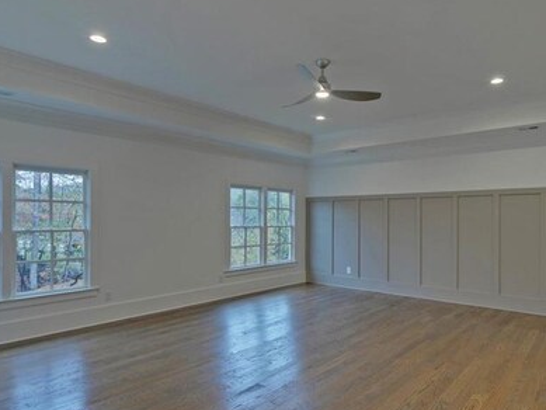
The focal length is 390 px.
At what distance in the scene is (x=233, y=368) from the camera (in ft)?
12.3

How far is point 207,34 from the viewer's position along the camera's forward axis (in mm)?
3399

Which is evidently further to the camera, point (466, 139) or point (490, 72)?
point (466, 139)

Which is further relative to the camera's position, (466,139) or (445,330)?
(466,139)

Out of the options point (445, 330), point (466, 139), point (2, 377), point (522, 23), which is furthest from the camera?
point (466, 139)

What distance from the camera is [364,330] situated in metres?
4.78

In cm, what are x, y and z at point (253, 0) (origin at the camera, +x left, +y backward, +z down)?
(12, -280, -144)

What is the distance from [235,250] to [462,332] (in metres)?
4.00

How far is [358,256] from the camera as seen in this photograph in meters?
7.51

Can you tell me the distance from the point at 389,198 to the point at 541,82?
134 inches

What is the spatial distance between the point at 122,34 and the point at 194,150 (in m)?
3.10

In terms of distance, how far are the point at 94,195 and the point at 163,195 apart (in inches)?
38.1

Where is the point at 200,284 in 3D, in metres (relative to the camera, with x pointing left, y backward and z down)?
(1.13, -6.55, 1.28)

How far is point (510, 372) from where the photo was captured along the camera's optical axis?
332 cm

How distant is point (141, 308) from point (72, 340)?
3.68 feet

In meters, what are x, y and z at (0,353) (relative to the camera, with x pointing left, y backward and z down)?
(2.77, -4.46, 1.53)

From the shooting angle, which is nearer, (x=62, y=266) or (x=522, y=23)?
(x=522, y=23)

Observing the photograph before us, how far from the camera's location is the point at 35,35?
3.62 m

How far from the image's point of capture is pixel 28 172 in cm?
507

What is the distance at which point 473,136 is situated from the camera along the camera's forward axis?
5.49 m

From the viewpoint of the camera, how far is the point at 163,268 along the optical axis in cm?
612

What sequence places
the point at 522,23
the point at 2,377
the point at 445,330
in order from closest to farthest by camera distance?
the point at 522,23 < the point at 2,377 < the point at 445,330

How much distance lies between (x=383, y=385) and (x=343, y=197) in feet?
16.1
